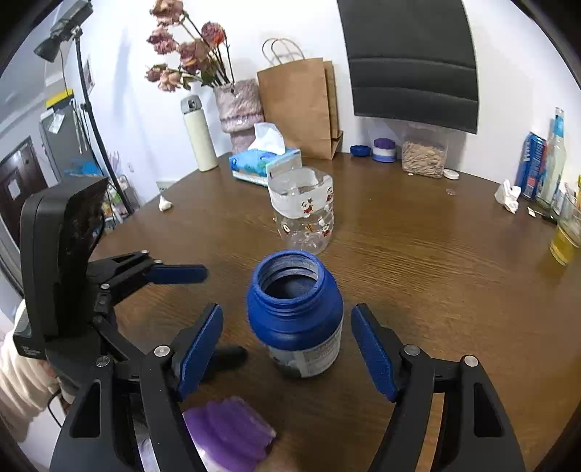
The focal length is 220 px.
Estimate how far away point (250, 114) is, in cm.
52.6
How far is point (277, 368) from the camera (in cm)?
17.3
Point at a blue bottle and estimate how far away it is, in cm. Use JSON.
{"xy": [295, 302], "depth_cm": 11.0}
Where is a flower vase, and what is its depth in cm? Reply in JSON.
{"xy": [239, 104], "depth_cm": 49.8}
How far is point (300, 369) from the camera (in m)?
0.142
